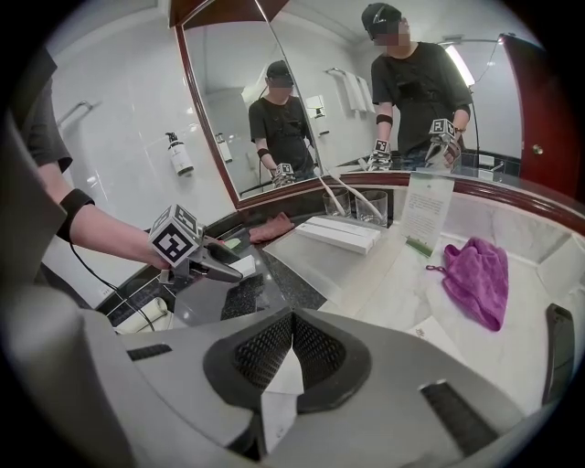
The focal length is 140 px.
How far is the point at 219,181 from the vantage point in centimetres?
51.2

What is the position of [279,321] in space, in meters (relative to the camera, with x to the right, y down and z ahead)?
(-0.010, 0.056, 0.082)

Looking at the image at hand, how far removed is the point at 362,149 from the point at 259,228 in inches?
46.10

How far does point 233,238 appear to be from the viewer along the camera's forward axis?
57.4 centimetres

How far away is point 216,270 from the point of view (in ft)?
0.795

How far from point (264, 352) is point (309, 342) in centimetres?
3.0

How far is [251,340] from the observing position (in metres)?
0.060

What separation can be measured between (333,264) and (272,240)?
26.2cm

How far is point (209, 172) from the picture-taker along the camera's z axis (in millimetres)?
477

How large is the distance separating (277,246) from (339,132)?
100.1cm

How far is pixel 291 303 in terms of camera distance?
0.756 feet

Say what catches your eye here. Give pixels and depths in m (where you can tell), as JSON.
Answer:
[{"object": "thin white packet", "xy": [279, 394]}, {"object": "tray", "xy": [306, 257], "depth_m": 0.262}]

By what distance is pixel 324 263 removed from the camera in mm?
233

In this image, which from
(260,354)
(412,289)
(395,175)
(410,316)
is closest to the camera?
(260,354)

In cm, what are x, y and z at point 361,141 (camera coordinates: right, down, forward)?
(59.8, -84.6, 100.6)

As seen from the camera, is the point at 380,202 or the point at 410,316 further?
the point at 380,202

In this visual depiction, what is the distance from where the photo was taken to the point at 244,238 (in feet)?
1.775
